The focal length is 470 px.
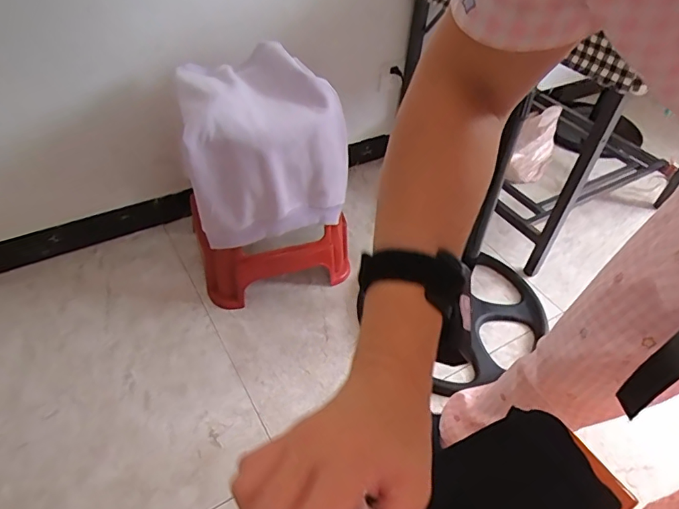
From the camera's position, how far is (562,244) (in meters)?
1.555

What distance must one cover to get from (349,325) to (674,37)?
99.3 centimetres

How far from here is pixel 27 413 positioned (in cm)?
101.0

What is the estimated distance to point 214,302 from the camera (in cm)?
122.8

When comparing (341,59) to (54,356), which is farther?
(341,59)

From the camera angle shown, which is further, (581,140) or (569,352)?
(581,140)

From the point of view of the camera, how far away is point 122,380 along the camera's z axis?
1067mm

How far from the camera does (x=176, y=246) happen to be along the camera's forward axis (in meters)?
1.403

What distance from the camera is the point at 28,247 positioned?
1.290 meters

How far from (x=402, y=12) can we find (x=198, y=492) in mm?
1299

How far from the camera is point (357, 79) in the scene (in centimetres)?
137.2

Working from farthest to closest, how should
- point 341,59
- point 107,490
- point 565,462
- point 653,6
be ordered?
point 341,59, point 107,490, point 565,462, point 653,6

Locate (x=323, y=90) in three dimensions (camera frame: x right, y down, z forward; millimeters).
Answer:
(-33, -352, 1016)

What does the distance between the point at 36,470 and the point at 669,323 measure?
1084mm

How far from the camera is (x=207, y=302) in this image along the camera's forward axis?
4.098 ft

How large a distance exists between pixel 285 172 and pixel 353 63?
509 mm

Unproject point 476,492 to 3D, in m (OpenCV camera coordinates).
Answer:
(0.130, 0.226, 0.450)

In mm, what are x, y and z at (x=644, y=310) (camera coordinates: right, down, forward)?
(326, 60, 506)

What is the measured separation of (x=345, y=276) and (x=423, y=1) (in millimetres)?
780

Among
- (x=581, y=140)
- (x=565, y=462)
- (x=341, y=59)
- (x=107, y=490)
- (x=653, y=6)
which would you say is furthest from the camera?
(x=341, y=59)

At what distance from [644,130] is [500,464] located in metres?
1.976

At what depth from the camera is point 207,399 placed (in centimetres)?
100.8

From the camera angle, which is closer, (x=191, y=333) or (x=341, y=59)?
(x=191, y=333)
